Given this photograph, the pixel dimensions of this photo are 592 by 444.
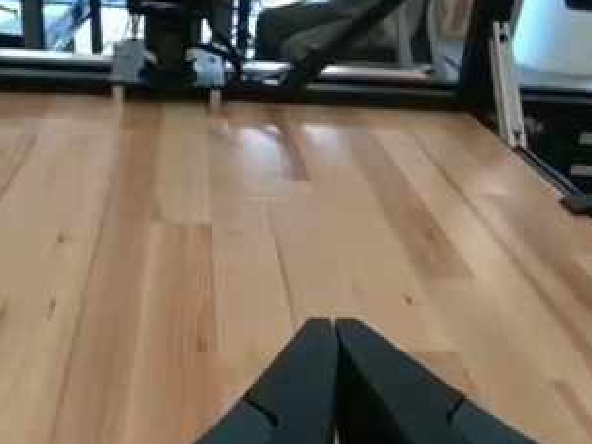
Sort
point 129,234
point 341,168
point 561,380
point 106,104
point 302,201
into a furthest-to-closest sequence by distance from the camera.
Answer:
point 106,104 > point 341,168 > point 302,201 > point 129,234 > point 561,380

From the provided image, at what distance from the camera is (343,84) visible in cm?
82.4

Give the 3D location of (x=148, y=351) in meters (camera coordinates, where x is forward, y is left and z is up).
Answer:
(0.348, 0.082, -0.072)

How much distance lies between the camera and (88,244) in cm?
44.3

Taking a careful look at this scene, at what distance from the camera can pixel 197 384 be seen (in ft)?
1.078

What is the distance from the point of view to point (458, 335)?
39.0 centimetres

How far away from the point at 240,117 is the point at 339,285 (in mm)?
343

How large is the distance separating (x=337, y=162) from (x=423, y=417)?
0.559m

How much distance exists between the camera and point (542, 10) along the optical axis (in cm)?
454.6

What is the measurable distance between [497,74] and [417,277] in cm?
42.0

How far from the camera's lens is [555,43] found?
4.646 m

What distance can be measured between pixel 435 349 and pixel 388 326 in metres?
0.032

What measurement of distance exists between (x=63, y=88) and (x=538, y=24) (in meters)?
4.517

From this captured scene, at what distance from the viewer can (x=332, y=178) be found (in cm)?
58.7

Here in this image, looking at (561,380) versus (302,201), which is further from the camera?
(302,201)

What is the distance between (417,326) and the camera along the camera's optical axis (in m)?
0.394

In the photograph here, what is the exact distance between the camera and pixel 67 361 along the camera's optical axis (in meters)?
0.335

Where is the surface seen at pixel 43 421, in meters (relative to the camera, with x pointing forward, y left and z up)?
(0.296, 0.121, -0.096)

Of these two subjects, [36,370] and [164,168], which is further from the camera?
[164,168]

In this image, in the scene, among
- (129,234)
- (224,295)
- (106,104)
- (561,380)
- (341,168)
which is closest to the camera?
(561,380)

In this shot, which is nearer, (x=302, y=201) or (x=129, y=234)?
(x=129, y=234)

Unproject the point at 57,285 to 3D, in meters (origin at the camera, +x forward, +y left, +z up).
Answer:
(0.395, 0.152, -0.040)

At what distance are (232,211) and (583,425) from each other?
29.4 centimetres
